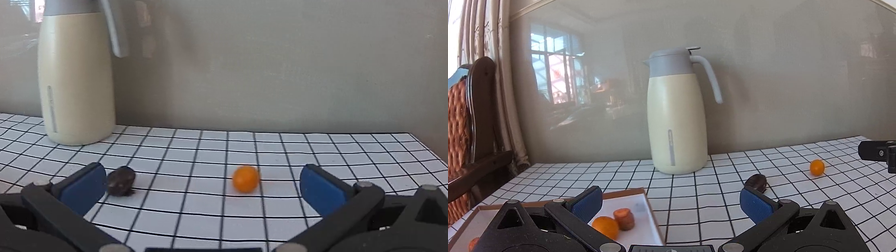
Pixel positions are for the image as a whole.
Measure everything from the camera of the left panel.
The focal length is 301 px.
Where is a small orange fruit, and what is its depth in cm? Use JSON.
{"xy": [246, 179], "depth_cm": 34.9}
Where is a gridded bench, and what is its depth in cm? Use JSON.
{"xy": [195, 208], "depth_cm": 32.7}
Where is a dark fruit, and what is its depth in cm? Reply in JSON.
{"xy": [121, 181], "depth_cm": 33.5}
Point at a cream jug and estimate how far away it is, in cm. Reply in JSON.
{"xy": [76, 71], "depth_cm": 43.5}
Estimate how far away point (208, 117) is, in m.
0.57
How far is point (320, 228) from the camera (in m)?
0.07
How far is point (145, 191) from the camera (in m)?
0.36
